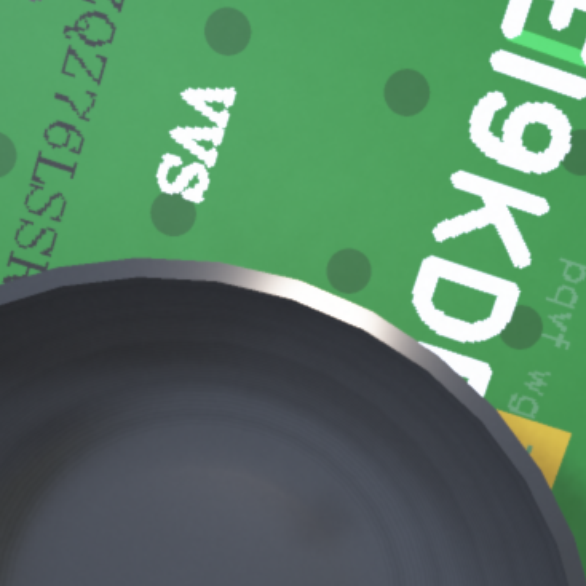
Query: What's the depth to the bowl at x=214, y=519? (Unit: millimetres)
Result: 135 millimeters
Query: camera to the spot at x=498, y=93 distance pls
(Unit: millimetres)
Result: 132 millimeters
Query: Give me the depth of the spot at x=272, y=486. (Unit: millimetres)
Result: 134 millimeters
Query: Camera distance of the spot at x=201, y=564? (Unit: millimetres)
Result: 136 millimeters
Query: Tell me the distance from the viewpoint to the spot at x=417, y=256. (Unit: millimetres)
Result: 134 millimeters
